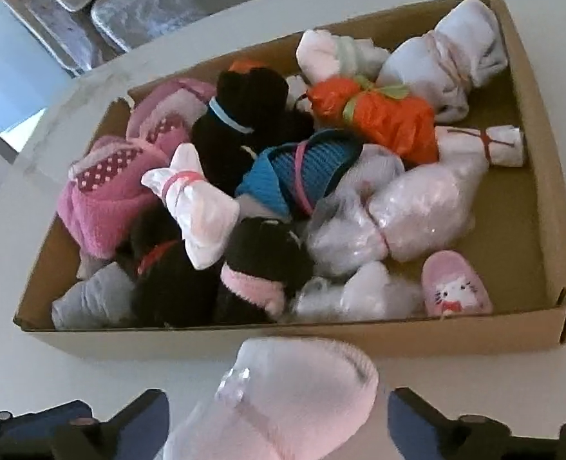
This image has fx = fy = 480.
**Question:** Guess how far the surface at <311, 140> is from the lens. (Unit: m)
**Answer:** Approximately 0.252 m

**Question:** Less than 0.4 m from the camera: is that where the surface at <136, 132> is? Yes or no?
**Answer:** Yes

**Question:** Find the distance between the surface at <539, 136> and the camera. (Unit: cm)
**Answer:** Approximately 19.3 cm

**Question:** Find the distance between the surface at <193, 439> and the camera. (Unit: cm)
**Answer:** Approximately 17.8 cm

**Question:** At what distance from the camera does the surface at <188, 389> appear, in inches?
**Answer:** Approximately 10.1 in

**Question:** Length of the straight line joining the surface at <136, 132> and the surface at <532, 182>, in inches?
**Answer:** Approximately 9.7 in

